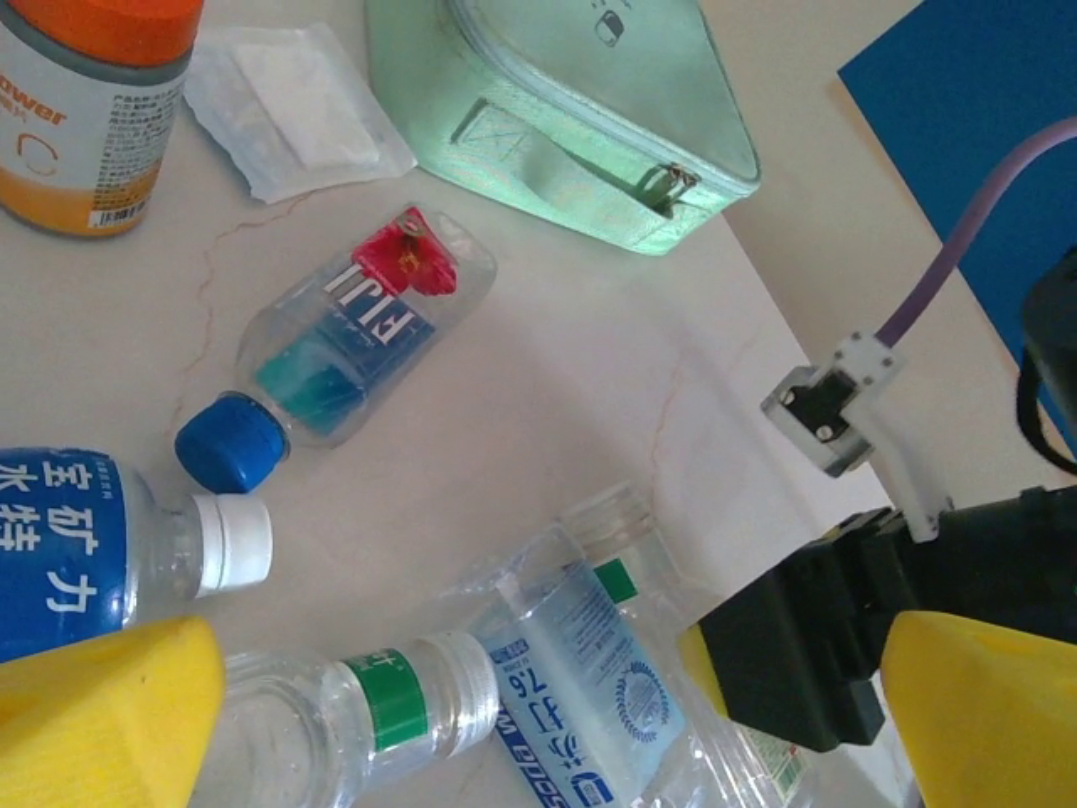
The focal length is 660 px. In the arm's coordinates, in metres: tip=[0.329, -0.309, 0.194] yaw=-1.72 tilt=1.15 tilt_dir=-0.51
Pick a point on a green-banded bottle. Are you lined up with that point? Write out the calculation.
Green-banded bottle: at (384, 707)
Spot straight below the gripper: (270, 733)
Offset right in the picture ≈ 0.035 m
Offset up in the picture ≈ 0.010 m
Picture right, in the arm's axes = (cos(yaw), sin(yaw)) = (cos(-1.72), sin(-1.72)) = (-0.149, -0.989)
Picture up, in the arm's axes = (-sin(yaw), cos(yaw)) = (0.989, -0.149)
Move = offset right × picture right + offset up × picture up = 0.035 × (-0.149, -0.989) + 0.010 × (0.989, -0.149) = (0.005, -0.036) m
Goal = tip + move = (0.329, -0.309) + (0.005, -0.036) = (0.334, -0.345) m
Distance to move = √(0.005² + (-0.036)²) = 0.036 m
Lined up (within 0.02 m)? 0.036 ≥ 0.02, so no
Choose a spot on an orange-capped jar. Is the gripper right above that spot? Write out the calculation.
Orange-capped jar: at (93, 101)
Spot straight below the gripper: (270, 733)
Offset right in the picture ≈ -0.097 m
Offset up in the picture ≈ 0.160 m
Picture right, in the arm's axes = (cos(yaw), sin(yaw)) = (cos(-1.72), sin(-1.72)) = (-0.149, -0.989)
Picture up, in the arm's axes = (-sin(yaw), cos(yaw)) = (0.989, -0.149)
Move = offset right × picture right + offset up × picture up = -0.097 × (-0.149, -0.989) + 0.160 × (0.989, -0.149) = (0.173, 0.072) m
Goal = tip + move = (0.329, -0.309) + (0.173, 0.072) = (0.502, -0.237) m
Distance to move = √(0.173² + 0.072²) = 0.187 m
Lined up (within 0.02 m)? 0.187 ≥ 0.02, so no
